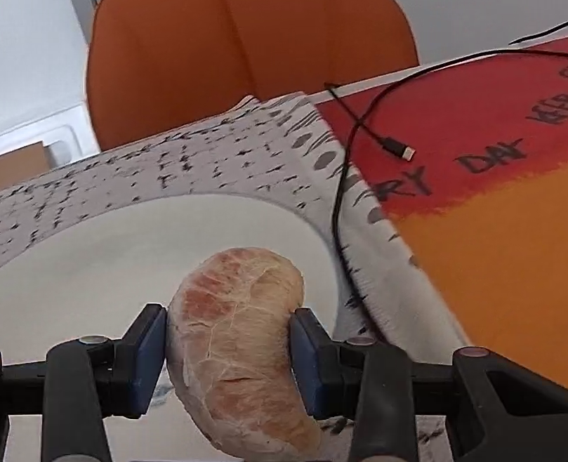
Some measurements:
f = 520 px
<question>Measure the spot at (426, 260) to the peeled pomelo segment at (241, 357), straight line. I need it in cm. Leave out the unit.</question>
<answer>16.5</answer>
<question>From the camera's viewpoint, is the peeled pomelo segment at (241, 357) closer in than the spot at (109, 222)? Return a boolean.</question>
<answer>true</answer>
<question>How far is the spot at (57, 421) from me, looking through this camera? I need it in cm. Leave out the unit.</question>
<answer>6.6</answer>
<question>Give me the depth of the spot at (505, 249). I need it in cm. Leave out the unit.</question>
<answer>25.2</answer>
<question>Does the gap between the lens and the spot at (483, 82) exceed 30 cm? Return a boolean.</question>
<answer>true</answer>
